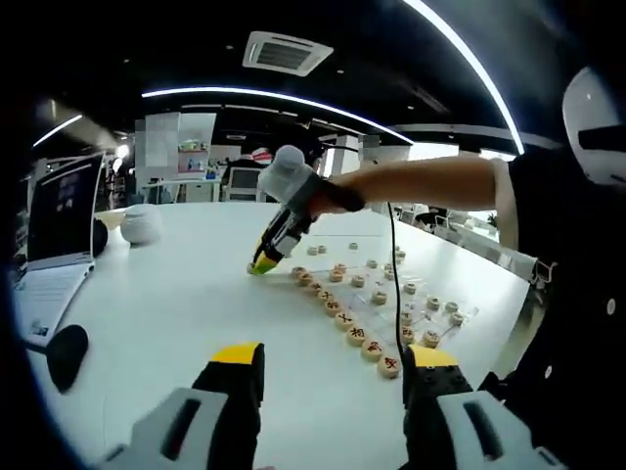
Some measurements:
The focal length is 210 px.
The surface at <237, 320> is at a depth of 23.7cm.
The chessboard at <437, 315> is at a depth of 31.2cm.
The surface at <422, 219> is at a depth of 399.7cm.
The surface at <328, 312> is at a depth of 28.1cm.
